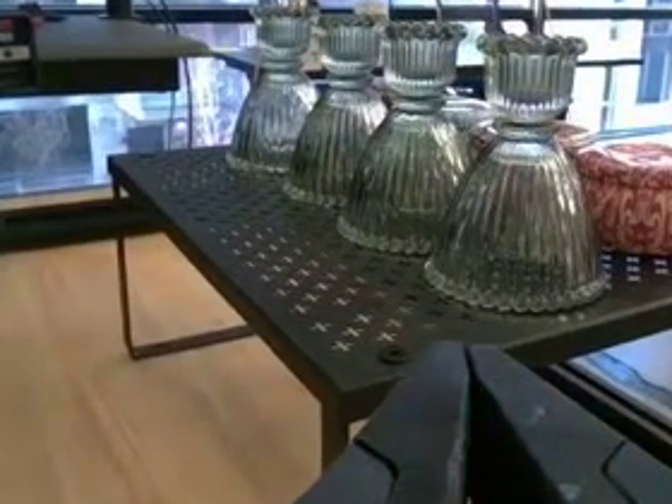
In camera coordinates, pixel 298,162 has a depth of 40.5 centimeters.
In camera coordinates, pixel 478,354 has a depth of 10.1 centimeters.
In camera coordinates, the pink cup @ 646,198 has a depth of 30.2 centimeters.
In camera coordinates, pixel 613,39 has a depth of 413.2 centimeters.
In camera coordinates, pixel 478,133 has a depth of 37.6 centimeters.
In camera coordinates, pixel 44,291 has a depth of 64.1 centimeters.
